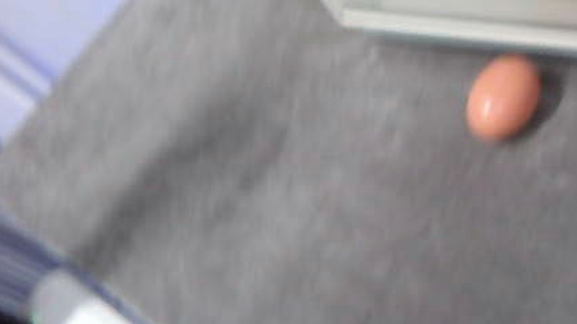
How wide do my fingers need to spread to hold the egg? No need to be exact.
~4 cm
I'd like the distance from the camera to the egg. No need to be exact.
~39 cm
